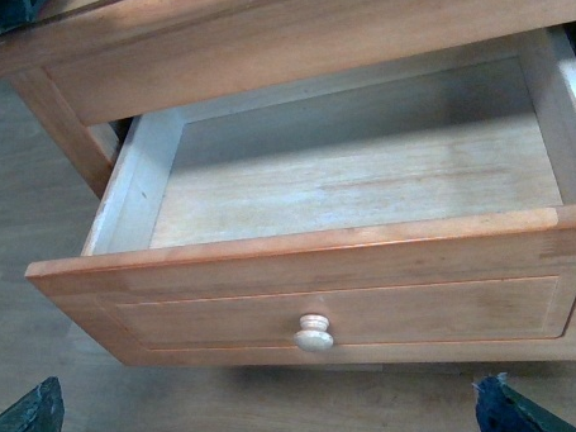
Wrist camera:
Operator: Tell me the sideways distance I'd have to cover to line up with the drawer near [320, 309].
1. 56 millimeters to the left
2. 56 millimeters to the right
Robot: 2.
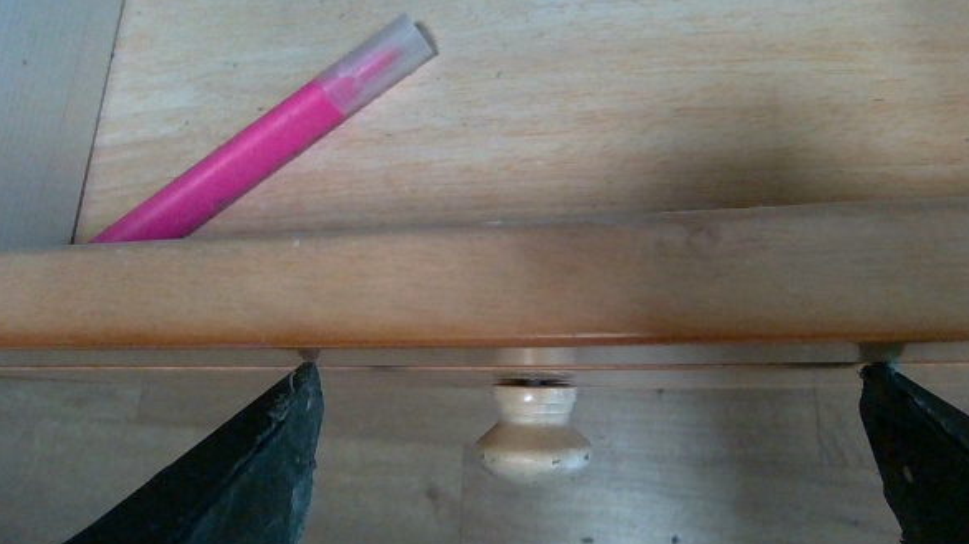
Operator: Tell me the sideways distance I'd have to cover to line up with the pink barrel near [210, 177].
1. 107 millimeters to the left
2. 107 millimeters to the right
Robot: 1.
